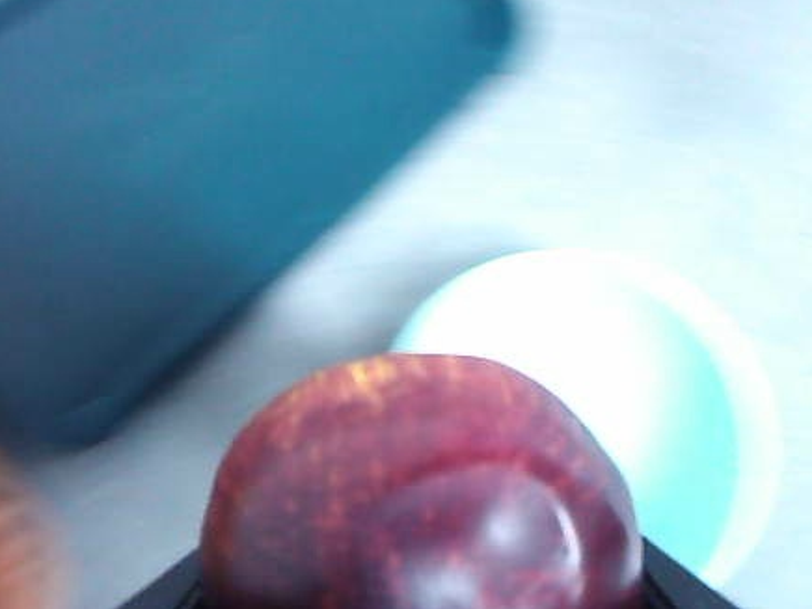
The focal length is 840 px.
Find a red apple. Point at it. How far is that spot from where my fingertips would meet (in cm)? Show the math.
Where the fingertips would meet: at (432, 556), depth ≈ 12.3 cm
Red apple: at (421, 555), depth ≈ 8.1 cm
Forward = object depth - fingertip depth = 8.1 - 12.3 = -4.2 cm
Right of the fingertips ≈ -0.1 cm
Down from the fingertips ≈ -1.0 cm
Straight-line distance = √(forward² + right² + down²) = √((-4.2)² + (-0.1)² + (-1.0)²) = 4.3 cm
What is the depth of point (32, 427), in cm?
28.8
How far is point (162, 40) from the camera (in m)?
0.342
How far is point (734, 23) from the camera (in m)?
0.397
